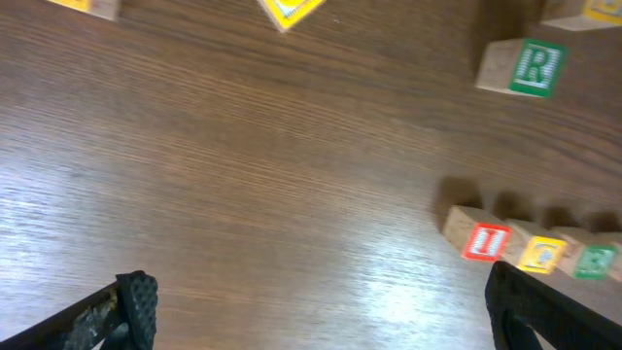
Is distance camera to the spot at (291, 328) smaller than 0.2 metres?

no

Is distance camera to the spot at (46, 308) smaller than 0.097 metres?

no

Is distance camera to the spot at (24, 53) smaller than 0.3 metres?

yes

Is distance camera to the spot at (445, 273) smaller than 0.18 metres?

no

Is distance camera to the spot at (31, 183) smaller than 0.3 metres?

yes

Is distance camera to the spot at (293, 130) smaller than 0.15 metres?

no

